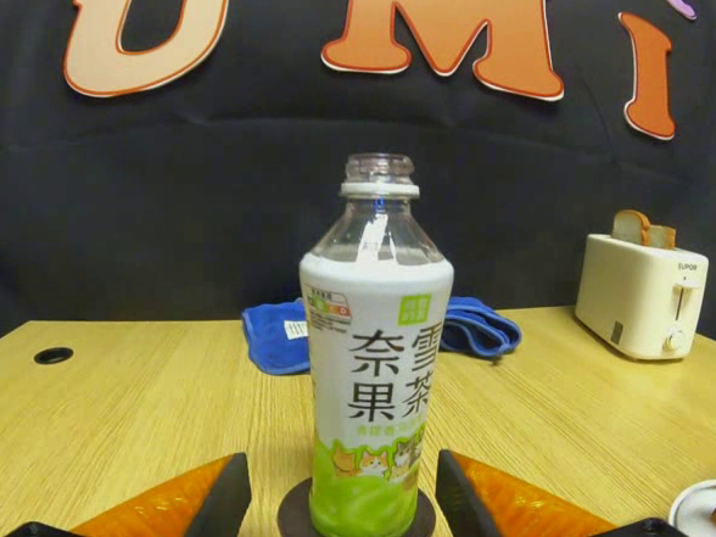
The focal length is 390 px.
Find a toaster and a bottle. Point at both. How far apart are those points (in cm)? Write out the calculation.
Toaster: pixel (639, 286), depth ≈ 37.1 cm
Bottle: pixel (374, 270), depth ≈ 12.0 cm
Offset in the image plane ≈ 35.6 cm
Depth offset = 37.1 - 12.0 = 25.1 cm
Distance = √(offset in the image plane² + depth offset²) = √(35.6² + 25.1²) = 43.6 cm
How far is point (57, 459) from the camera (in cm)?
21.4
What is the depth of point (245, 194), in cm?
45.7
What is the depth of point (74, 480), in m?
0.197
